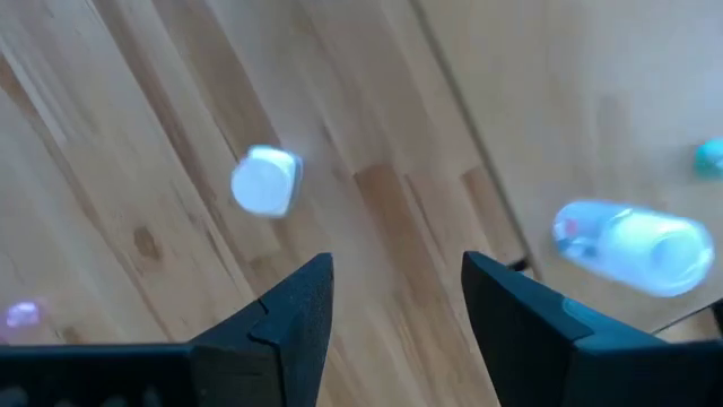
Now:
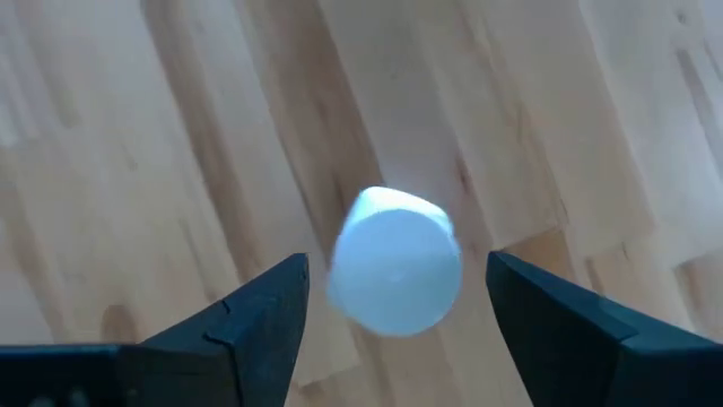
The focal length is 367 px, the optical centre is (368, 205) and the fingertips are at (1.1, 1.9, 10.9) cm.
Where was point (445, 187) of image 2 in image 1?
[316, 140]
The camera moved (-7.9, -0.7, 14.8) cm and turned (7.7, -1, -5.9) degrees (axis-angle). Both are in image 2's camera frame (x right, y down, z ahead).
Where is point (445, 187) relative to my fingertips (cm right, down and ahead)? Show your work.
Match in image 1: (316, 140)
Lens distortion: small
With the camera's turn undone = (316, 140) rotated by (-7.7, 1, 5.9) degrees = (328, 185)
Parallax in x = 328 - 445 = -117 px
Pixels from centre = 328 - 368 = -40 px
Depth = (focal length * move right - pixels from centre * move ahead) / parallax = (367 * (-7.9) - (-40) * 14.8) / (-117) = (-2899.3 - (-592)) / (-117) = -2307.3 / (-117) = 19.7 cm
Right of the camera = (x - centre x) * depth / focal length = (445 - 368) * 19.7 / 367 = 4.1 cm
Down from the camera = (y - centre y) * depth / focal length = (187 - 205) * 19.7 / 367 = -1.0 cm
From the fingertips = (right, down, depth) - fingertips = (4.1, -1.0, 19.7) - (1.1, 1.9, 10.9) = (3.0, -2.9, 8.8) cm
Between the fingers? no
